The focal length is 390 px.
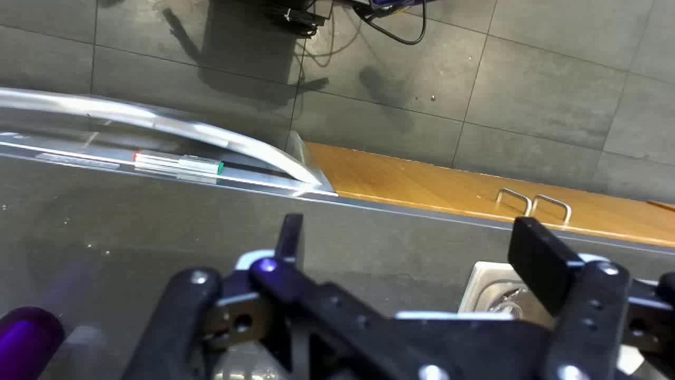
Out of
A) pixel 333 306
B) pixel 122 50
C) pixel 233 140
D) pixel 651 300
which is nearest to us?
pixel 333 306

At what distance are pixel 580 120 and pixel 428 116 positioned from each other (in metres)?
0.584

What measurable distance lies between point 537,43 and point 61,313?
1.467m

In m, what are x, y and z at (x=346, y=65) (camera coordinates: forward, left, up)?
(1.229, -0.025, 0.397)

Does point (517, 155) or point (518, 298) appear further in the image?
point (517, 155)

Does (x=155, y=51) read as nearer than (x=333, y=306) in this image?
No

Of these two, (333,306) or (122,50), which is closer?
(333,306)

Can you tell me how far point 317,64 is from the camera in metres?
1.213

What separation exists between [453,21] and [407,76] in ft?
0.740

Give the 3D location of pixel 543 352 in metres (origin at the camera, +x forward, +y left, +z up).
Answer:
(0.075, -0.040, -0.032)

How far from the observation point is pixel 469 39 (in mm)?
1273

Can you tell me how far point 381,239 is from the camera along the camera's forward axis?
1.625 ft

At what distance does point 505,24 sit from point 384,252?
111.6 centimetres

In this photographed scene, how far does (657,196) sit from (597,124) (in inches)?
17.03

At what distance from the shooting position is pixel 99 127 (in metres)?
0.543

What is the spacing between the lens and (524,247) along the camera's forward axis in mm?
151

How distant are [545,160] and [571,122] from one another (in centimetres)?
16.2

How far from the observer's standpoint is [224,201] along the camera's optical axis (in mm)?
448

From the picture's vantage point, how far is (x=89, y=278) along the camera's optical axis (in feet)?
1.442

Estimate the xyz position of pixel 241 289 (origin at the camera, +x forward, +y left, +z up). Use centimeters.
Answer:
(11.2, 2.8, -2.9)

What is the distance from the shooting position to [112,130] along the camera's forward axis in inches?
21.54

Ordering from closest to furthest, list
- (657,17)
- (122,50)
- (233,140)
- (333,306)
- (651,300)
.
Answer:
(333,306) → (651,300) → (233,140) → (122,50) → (657,17)

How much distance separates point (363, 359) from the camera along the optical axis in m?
0.075
